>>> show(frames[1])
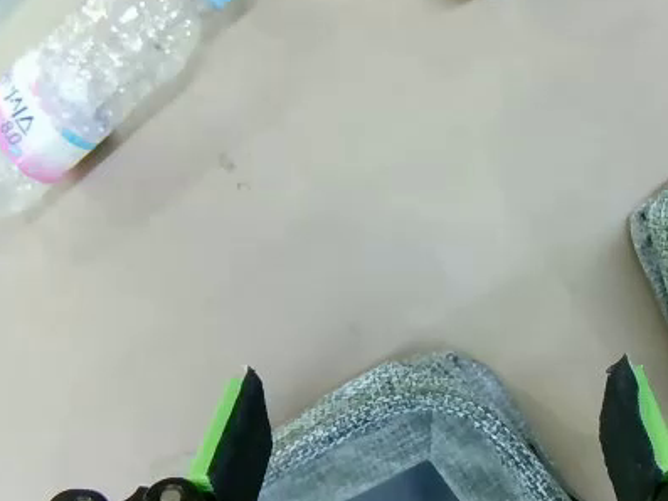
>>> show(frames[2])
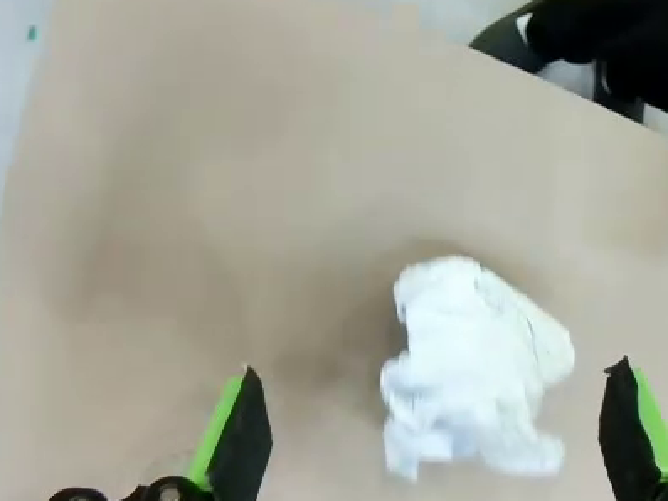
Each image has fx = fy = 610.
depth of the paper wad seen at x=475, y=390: 13.8 cm.
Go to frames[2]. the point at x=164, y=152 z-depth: 14.8 cm.
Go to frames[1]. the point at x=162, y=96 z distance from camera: 28.1 cm.
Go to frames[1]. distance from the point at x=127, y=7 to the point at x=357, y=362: 18.0 cm.
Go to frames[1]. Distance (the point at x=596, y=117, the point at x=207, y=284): 18.1 cm.
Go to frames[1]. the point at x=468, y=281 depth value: 23.7 cm.
